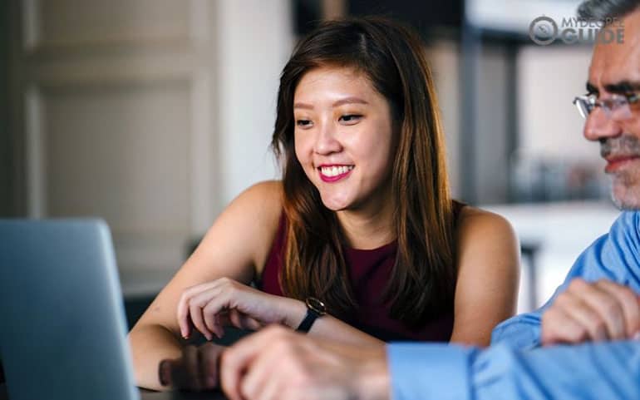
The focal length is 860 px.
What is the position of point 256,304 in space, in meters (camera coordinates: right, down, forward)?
(-0.10, 0.16, 1.33)

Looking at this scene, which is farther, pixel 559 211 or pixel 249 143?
pixel 559 211

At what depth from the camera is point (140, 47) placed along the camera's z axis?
3.45 metres

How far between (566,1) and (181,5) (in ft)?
16.4

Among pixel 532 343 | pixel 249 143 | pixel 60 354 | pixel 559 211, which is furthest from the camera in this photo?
pixel 559 211

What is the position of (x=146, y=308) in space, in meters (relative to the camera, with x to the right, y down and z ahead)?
(-0.38, 0.24, 1.86)

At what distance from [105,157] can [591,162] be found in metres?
5.88

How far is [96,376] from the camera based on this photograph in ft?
2.76

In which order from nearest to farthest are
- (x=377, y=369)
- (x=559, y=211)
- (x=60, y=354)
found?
(x=377, y=369)
(x=60, y=354)
(x=559, y=211)

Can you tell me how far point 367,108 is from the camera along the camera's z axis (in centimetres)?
165

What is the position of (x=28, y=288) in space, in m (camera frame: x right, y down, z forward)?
(-0.30, 0.09, 0.88)

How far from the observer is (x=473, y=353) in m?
0.77

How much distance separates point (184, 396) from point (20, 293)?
25 cm

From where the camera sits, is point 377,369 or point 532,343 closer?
point 377,369

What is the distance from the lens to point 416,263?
174 cm

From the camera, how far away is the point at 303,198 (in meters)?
1.82

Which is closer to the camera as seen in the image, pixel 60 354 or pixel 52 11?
pixel 60 354

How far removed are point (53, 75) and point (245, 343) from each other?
10.3 ft

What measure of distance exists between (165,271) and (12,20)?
1296mm

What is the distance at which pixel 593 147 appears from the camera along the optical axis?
8.34 meters

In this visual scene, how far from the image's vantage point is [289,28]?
143 inches

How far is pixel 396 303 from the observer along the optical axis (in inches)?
67.6

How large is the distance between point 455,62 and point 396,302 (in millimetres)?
5157
